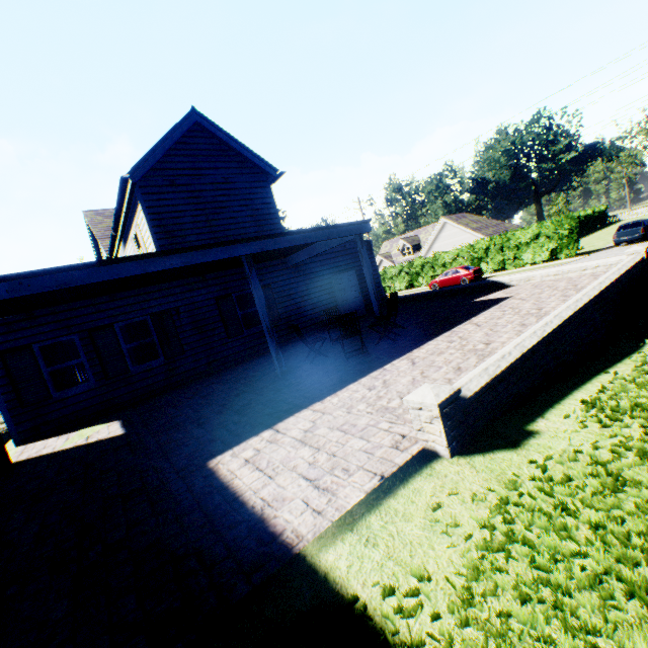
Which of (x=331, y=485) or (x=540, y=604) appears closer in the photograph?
(x=540, y=604)

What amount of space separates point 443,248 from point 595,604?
47.0 meters

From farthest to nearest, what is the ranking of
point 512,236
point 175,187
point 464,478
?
point 512,236 > point 175,187 > point 464,478

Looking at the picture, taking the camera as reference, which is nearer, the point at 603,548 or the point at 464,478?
the point at 603,548

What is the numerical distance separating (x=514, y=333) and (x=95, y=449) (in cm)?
872

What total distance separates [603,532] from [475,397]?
1.71m

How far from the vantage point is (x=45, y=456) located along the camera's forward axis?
282 inches

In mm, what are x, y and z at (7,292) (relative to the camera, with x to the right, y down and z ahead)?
(-5081, -512, 5203)

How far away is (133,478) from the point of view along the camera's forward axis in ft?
15.4

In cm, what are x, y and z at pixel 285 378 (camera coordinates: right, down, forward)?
(-96, 133, 798)

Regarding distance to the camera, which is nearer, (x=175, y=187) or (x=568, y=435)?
(x=568, y=435)

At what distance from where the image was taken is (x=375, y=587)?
7.10 feet

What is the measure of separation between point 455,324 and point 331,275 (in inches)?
311

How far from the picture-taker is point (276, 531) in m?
2.80

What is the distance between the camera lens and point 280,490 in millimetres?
3375

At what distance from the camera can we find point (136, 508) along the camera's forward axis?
3838 millimetres

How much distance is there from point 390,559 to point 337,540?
0.48 metres

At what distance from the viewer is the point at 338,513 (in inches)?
110

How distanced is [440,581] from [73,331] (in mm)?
11263

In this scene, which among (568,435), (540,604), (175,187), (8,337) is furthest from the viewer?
(175,187)

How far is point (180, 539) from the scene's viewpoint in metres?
3.06

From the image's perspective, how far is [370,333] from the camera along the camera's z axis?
1058 centimetres

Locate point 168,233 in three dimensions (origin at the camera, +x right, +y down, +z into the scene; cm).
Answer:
(-545, -318, 1137)
